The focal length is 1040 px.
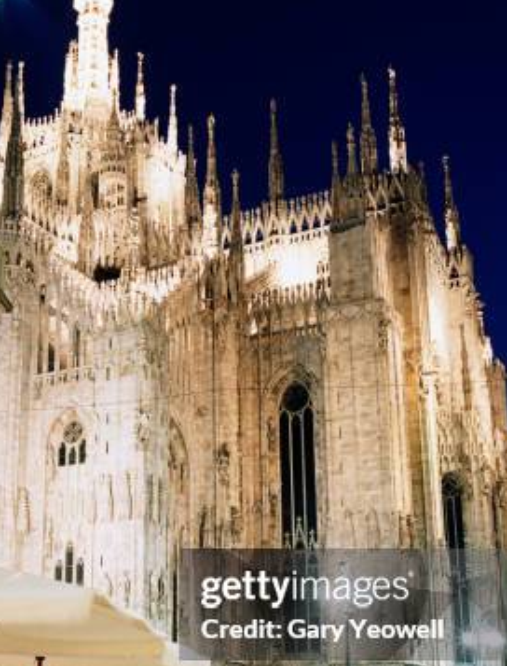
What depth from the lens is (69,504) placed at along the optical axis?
31773 mm

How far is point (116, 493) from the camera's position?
30.9 m

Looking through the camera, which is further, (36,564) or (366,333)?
(366,333)

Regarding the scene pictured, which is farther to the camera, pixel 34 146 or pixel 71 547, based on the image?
pixel 34 146

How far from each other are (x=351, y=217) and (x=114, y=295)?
987cm

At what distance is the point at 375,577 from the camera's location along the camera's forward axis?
118 feet

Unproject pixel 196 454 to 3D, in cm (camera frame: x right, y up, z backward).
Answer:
(-211, -451, -3862)

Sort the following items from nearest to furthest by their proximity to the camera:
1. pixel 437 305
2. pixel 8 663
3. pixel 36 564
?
pixel 8 663 < pixel 36 564 < pixel 437 305

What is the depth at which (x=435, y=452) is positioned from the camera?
39.6 metres

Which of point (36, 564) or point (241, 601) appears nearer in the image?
point (36, 564)

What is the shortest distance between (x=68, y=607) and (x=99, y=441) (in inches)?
1048

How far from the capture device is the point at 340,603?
3571cm

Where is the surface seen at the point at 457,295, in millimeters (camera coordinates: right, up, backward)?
(9921, 1780, -51556)

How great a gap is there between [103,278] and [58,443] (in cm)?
1358

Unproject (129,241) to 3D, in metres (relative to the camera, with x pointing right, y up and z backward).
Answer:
(-5.24, 3.84, -44.33)

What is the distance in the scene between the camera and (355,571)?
35.9 m

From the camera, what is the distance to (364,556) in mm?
36147

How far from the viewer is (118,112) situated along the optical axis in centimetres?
5323

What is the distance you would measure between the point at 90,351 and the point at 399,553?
12703 millimetres

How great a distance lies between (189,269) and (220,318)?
2.37 meters

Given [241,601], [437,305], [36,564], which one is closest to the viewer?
[36,564]

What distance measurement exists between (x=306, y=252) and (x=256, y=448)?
9.97 meters

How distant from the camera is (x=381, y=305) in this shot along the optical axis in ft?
127
